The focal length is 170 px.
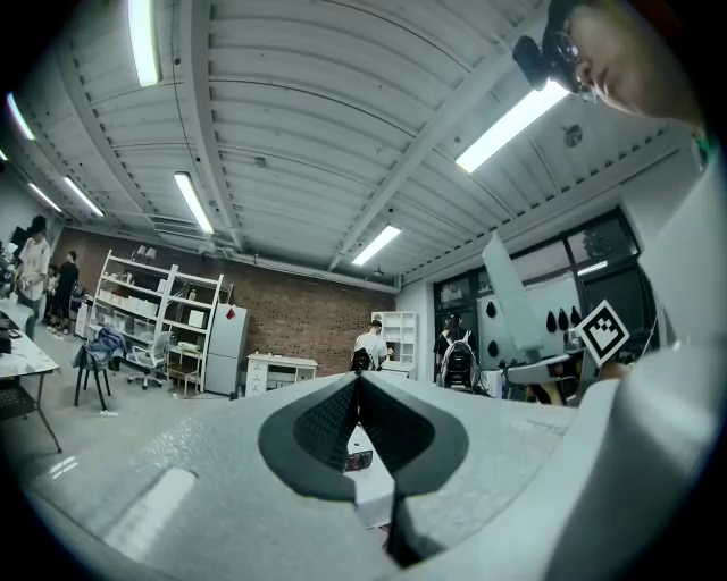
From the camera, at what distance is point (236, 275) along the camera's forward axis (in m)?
3.215

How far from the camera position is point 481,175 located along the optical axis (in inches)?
58.23

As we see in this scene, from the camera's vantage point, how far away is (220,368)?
2.223 meters

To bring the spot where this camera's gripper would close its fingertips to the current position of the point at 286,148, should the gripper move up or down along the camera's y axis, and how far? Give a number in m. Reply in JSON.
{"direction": "up", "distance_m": 1.483}

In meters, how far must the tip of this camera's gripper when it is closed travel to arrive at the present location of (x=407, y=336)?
3.692

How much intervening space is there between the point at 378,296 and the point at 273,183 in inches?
137.69

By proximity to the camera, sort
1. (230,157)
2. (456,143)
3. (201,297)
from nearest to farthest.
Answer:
(456,143)
(230,157)
(201,297)

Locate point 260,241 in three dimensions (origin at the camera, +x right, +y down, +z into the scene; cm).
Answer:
(-205.7, -95.2, 314.7)

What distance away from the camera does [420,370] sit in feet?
10.821

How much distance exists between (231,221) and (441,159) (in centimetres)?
303.0

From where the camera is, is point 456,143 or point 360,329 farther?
point 360,329

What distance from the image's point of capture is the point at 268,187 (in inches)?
74.35

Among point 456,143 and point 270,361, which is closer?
point 456,143

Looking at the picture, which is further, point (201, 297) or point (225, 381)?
point (201, 297)

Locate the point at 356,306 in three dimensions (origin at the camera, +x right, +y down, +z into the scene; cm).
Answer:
(-14.2, 47.4, 420.3)

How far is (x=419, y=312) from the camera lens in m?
3.732

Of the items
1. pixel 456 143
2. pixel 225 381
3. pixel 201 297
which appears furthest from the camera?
pixel 201 297

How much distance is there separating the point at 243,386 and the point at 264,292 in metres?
1.969

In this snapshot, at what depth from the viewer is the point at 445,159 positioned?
1.396 metres

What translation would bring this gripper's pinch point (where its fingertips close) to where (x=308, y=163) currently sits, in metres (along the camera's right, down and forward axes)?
(-0.587, -1.399, 1.474)

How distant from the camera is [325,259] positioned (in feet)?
12.502

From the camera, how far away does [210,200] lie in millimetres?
1959

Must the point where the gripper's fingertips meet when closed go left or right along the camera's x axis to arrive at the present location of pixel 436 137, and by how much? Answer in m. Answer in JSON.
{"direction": "right", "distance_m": 0.591}

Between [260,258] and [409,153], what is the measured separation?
124.18 inches

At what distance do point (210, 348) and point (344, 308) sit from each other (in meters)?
2.844

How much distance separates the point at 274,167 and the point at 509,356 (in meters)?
4.190

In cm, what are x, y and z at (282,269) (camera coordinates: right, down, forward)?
(-164.9, -38.0, 336.8)
